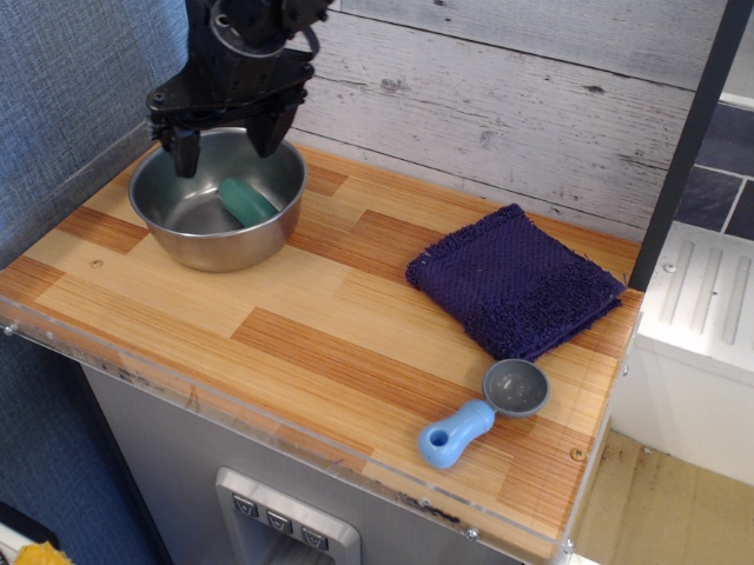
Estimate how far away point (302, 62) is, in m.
0.43
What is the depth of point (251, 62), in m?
0.38
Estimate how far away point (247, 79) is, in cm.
38.6
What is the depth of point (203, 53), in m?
0.39
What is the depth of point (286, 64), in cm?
42.2
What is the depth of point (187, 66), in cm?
39.7
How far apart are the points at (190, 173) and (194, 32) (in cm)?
8.5
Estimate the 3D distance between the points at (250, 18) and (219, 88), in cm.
5.4
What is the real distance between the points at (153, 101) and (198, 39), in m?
0.04
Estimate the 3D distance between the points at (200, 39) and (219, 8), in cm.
3.5
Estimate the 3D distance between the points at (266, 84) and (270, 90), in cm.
1.0
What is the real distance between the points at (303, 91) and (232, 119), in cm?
4.9
